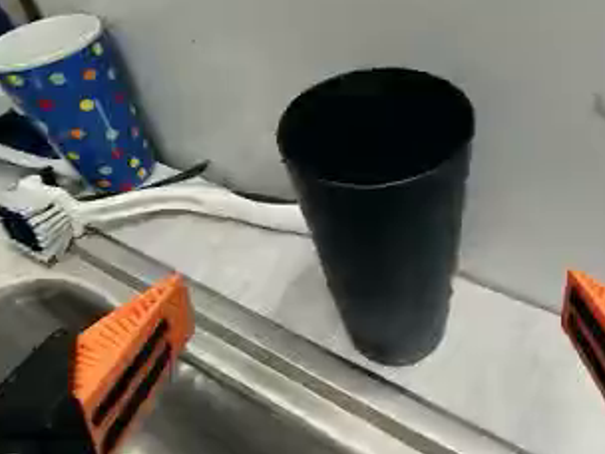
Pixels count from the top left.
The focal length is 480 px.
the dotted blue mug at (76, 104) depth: 0.386 m
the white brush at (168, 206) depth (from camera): 0.418 m
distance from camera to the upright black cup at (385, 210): 0.188 m
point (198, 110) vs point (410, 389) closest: point (410, 389)
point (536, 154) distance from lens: 0.228 m
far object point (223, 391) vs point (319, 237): point (223, 391)
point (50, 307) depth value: 0.415 m
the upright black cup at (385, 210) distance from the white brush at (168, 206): 0.272 m
